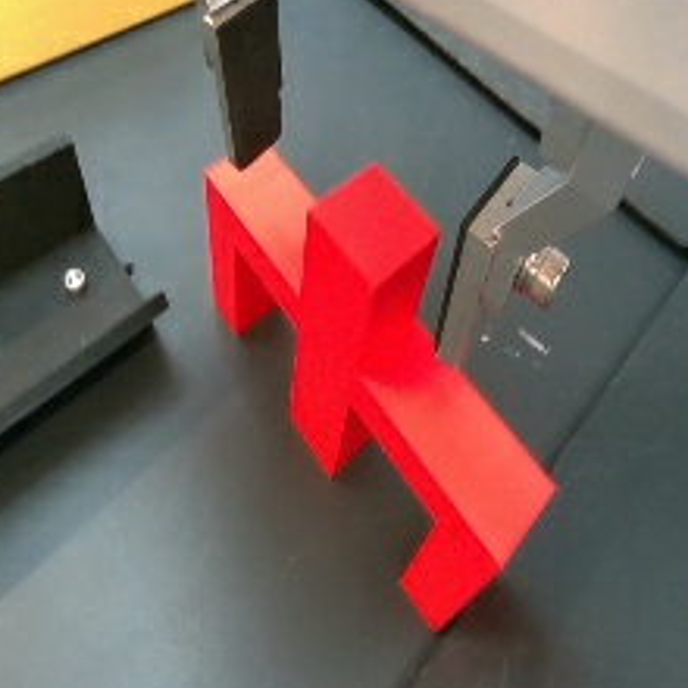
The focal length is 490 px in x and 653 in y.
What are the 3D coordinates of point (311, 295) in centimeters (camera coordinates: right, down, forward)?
(-1.1, -1.3, 16.8)

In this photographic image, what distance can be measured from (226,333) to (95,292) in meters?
0.07

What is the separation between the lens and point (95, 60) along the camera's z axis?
1.074 feet

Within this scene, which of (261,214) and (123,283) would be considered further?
(123,283)

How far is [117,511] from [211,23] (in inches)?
5.81

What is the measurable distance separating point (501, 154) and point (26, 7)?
1.043 ft

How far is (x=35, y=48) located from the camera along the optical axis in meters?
0.31

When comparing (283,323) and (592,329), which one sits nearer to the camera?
(283,323)

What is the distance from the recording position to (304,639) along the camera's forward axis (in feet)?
0.62

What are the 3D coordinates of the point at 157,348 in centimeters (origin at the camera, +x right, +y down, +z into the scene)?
(-9.2, 0.2, 23.6)

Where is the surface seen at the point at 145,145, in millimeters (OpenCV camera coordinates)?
(-125, -93, 297)

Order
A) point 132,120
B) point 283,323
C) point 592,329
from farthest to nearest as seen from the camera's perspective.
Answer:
point 132,120
point 592,329
point 283,323

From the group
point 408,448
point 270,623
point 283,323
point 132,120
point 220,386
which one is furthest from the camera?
point 132,120

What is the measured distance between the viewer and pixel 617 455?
218 millimetres

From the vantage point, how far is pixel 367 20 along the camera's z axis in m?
0.40

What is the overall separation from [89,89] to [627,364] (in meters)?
0.35

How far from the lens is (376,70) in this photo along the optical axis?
366 mm

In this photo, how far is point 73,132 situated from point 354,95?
18.9cm

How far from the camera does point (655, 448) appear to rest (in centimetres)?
21.2

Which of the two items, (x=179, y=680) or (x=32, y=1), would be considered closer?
(x=179, y=680)

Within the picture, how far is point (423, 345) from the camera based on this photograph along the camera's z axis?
0.17 meters

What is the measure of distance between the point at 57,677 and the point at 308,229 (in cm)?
15.0

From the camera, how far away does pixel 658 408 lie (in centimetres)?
22.8
